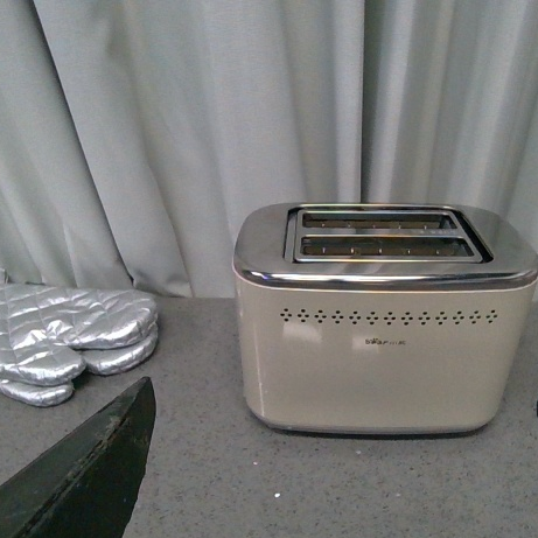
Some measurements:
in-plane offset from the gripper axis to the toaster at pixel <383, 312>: 5.5 cm to the right, then 12.4 cm down.
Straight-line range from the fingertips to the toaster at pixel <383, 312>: 25.8 cm.
